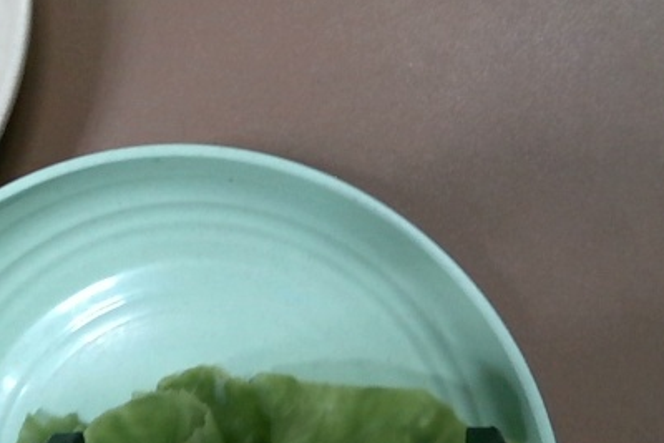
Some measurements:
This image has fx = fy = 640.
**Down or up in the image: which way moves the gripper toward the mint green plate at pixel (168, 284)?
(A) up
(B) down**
A

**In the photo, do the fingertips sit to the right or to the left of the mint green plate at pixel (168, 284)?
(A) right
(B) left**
A

